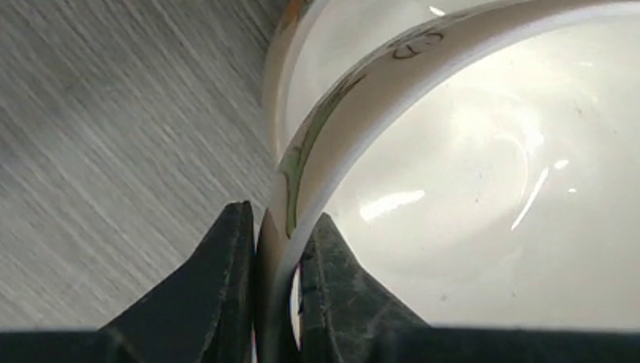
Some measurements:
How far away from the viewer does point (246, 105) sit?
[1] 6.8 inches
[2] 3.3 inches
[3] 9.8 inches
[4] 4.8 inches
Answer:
[3]
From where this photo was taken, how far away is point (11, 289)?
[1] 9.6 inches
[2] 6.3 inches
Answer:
[1]
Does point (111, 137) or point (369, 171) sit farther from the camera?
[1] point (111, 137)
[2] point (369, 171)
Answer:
[1]
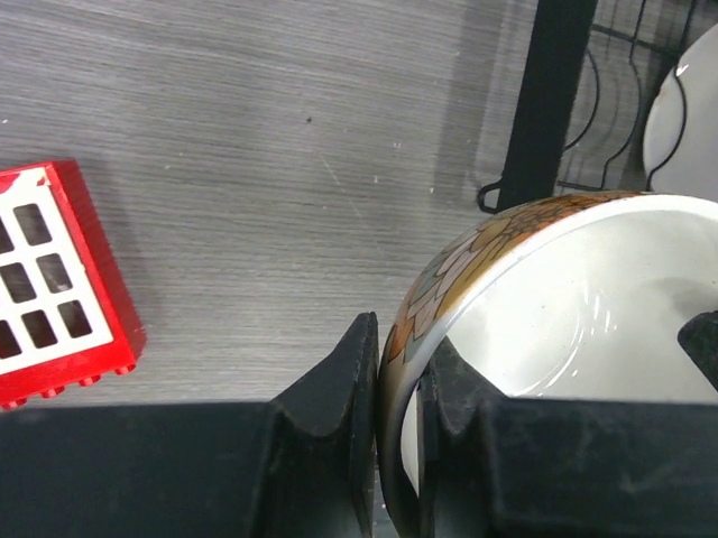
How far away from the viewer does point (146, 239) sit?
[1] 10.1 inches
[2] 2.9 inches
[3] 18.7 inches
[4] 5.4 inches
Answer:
[1]
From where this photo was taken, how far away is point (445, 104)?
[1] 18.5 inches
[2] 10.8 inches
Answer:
[2]
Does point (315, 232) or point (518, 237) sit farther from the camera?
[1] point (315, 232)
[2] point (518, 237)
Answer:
[1]
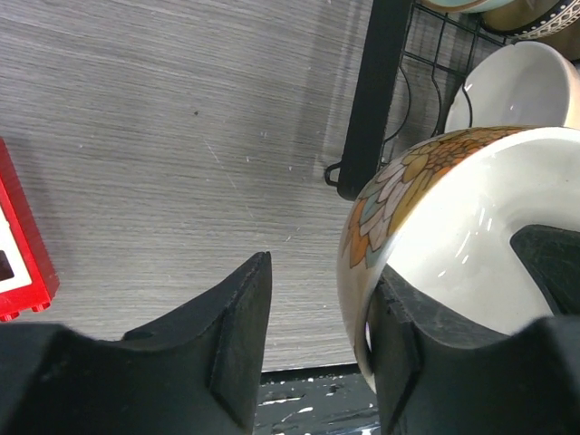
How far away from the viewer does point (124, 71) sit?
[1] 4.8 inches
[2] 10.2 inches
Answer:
[2]
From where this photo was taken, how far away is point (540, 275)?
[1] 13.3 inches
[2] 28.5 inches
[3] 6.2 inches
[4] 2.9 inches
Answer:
[3]
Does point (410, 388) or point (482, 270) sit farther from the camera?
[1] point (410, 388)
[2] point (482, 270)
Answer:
[2]
